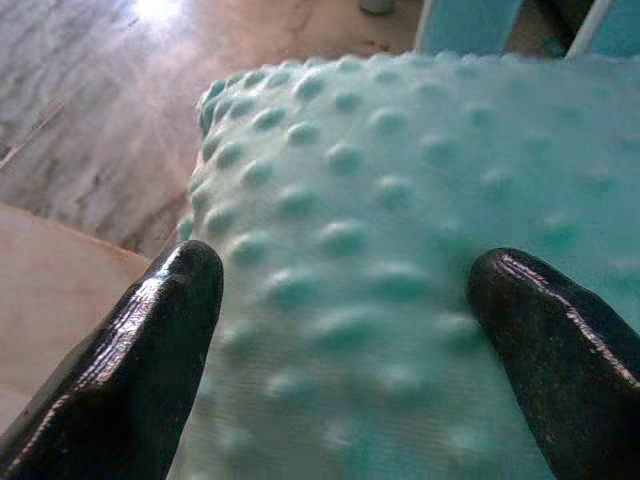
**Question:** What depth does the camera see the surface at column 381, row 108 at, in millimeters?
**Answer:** About 145 millimeters from the camera.

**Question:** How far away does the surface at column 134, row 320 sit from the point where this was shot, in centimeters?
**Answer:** The depth is 7 centimeters.

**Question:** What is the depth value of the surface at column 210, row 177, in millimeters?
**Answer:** Depth: 148 millimeters.

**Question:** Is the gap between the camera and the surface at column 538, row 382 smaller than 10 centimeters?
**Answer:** Yes

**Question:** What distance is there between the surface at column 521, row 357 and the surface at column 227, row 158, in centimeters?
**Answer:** It's about 11 centimeters.

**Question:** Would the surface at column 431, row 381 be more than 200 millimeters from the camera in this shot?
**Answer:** No

